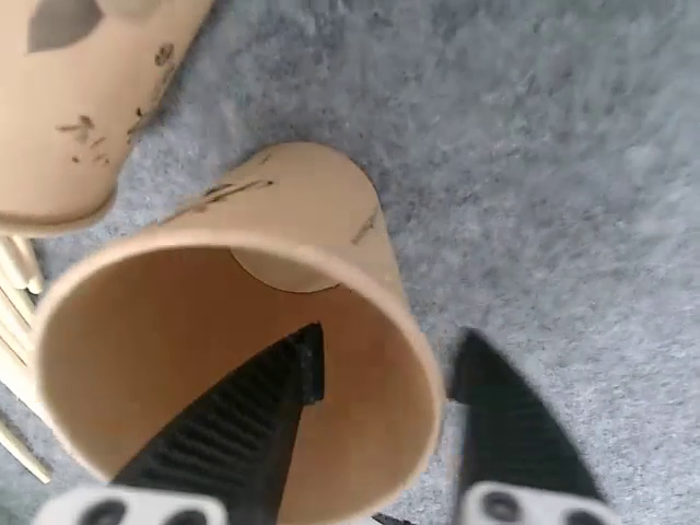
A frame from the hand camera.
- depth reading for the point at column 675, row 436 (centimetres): 21.2
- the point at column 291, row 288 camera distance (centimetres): 18.3
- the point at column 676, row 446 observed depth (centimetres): 21.5
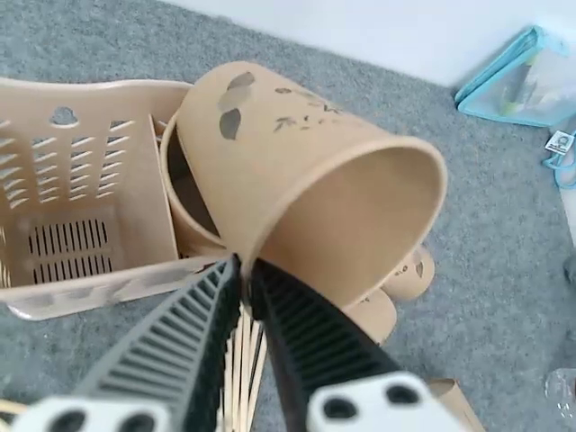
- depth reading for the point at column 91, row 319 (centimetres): 26.8
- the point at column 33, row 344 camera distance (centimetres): 24.8
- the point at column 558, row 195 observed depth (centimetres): 63.2
